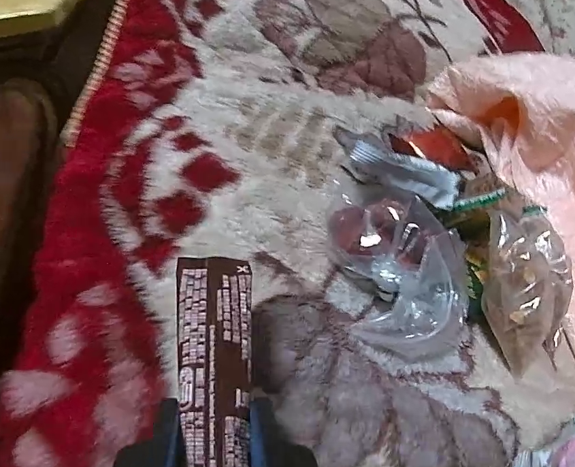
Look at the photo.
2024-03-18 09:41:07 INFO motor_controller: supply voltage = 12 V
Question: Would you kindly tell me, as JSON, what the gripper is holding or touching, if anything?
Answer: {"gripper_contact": "long dark brown packet with pale printing"}

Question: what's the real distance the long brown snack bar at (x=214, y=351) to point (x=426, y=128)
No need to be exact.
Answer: 282 millimeters

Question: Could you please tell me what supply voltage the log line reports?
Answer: The log reports a supply voltage of 12 V.

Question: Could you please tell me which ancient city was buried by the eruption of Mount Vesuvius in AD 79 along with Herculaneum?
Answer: The city of Pompeii was buried by that eruption.

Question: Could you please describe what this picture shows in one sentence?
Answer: A dark gripper is at a long brown packet with pale printing, above a red and cream patterned fabric where wrappers, clear plastic bags and a pink cloth or bag are lying.

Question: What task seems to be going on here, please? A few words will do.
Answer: Picking up or moving packets

